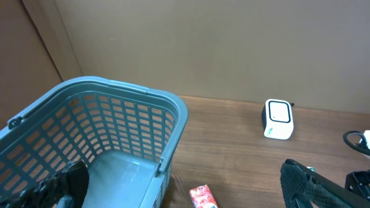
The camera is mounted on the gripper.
### The blue-grey lattice basket at <173, 115>, relative to the gripper: left side or right side?
(A) right
(B) left
B

### Which way should you move, and how far in each direction, so you point directly at the small red carton at <202, 196>?
(A) 1.7 in to the right, 13.9 in up
(B) 1.7 in to the left, 13.9 in down
(C) 1.7 in to the left, 13.9 in up
(D) 1.7 in to the right, 13.9 in down
D

### Estimate how far from the lens the blue-grey lattice basket at <173, 115> is.
(A) 14.4 in
(B) 20.5 in
A

### Find the depth of the small red carton at <202, 196>.
(A) 57.6 in
(B) 33.1 in
(C) 19.0 in
(D) 10.9 in
C

